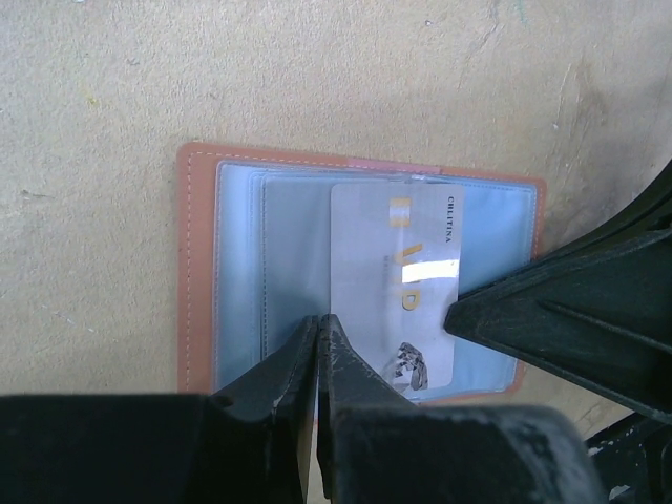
**How far is the point at (164,263) from me, looking through this camera?**
13.6 cm

**please estimate depth for the point at (177,139)**
13.2 cm

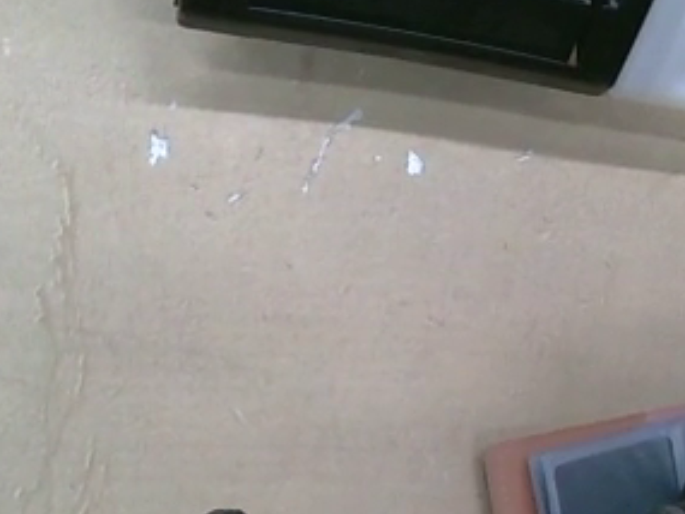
**How far is the point at (246,85) from me, looking through this camera?**
27.0 cm

**please estimate depth for the point at (27,219)**
24.9 cm

